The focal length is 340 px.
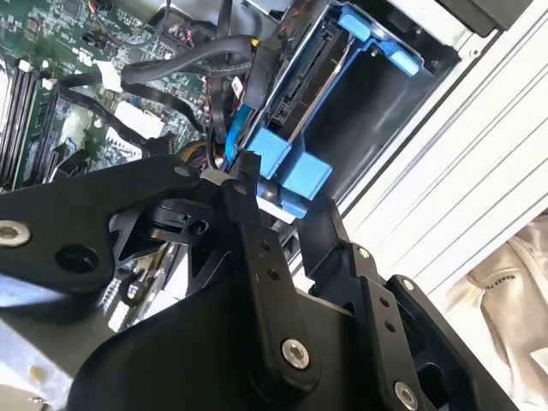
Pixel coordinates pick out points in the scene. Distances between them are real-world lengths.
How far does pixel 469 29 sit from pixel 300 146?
101mm

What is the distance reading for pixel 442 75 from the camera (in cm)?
17.2

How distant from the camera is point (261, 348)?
62 mm

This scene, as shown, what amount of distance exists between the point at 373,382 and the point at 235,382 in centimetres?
2.9

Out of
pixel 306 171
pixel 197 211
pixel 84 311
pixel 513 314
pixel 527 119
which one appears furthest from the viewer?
pixel 513 314

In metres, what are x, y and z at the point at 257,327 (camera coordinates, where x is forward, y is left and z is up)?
(0.067, 0.003, -0.024)

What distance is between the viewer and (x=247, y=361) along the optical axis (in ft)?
0.213

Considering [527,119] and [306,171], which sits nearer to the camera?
[306,171]

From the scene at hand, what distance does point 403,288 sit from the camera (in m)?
0.111

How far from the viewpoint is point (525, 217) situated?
0.405 meters

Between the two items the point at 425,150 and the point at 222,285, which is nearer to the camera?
the point at 222,285

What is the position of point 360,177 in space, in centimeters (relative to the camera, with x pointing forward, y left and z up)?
(20.0, -5.2, 1.6)

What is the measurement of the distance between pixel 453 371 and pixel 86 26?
34.6 centimetres

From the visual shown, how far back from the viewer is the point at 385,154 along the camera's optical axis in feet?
0.620

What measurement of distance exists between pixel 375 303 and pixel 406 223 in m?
0.345

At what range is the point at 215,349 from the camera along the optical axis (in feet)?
0.214

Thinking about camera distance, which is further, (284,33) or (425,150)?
(425,150)

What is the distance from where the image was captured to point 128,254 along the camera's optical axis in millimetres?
91

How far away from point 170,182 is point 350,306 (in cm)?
6.4

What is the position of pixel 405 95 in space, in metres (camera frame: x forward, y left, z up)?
(0.206, -0.081, 0.067)

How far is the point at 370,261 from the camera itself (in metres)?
0.116

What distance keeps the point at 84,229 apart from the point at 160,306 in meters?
0.204

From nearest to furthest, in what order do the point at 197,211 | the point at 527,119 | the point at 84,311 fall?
the point at 84,311
the point at 197,211
the point at 527,119
